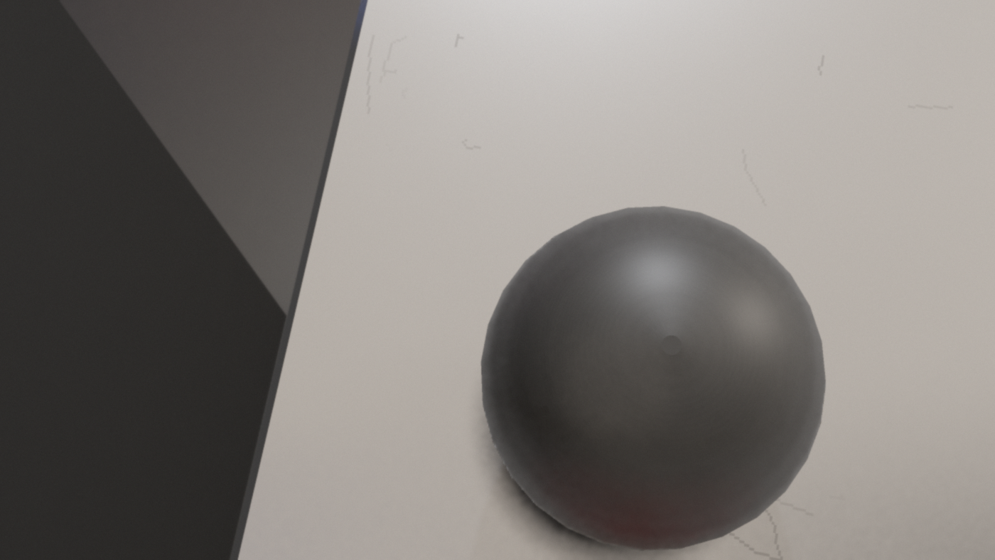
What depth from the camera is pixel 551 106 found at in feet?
1.05

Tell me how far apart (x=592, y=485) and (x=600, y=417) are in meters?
0.01

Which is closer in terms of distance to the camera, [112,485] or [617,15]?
[617,15]

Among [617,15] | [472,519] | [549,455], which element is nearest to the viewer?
[549,455]

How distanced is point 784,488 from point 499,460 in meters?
0.07

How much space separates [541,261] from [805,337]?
0.05 m

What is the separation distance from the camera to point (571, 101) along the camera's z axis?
1.047 ft

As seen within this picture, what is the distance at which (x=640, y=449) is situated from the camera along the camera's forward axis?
23.9 cm

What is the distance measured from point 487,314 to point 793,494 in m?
0.08

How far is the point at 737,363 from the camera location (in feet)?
0.79

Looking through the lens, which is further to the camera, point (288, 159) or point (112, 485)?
point (288, 159)

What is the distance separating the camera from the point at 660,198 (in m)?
0.31

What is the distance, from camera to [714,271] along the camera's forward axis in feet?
0.80

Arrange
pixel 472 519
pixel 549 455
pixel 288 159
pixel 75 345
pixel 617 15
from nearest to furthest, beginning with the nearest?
pixel 549 455 → pixel 472 519 → pixel 617 15 → pixel 75 345 → pixel 288 159

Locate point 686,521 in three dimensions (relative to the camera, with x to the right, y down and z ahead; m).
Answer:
(0.034, 0.043, 0.248)

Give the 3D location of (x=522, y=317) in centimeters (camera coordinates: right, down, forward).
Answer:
(0.5, 0.7, 25.2)

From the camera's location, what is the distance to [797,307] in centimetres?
25.3

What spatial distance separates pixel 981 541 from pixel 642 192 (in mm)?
105

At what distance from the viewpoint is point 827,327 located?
0.31 metres

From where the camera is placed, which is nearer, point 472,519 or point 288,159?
point 472,519

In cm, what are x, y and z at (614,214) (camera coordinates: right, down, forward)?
(2.2, -1.3, 26.4)

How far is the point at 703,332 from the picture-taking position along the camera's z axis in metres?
0.24

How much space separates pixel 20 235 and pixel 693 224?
17.28 inches
